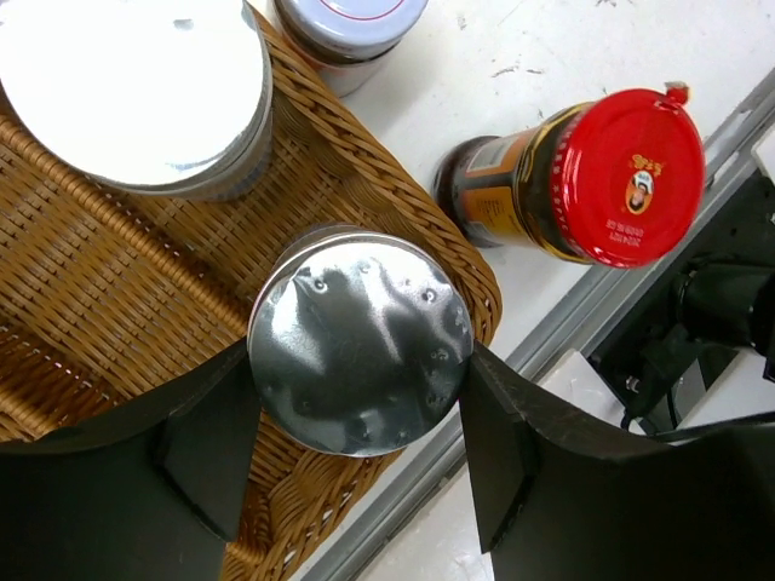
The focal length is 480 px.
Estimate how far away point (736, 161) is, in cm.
36.1
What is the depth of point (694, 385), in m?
0.379
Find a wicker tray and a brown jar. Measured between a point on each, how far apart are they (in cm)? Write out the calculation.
Wicker tray: pixel (125, 289), depth ≈ 25.1 cm
Brown jar: pixel (598, 184), depth ≈ 17.0 cm
Offset in the image plane ≈ 21.7 cm
Depth offset = 25.1 - 17.0 = 8.1 cm
Distance = √(offset in the image plane² + depth offset²) = √(21.7² + 8.1²) = 23.2 cm
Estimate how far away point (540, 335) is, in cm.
33.4
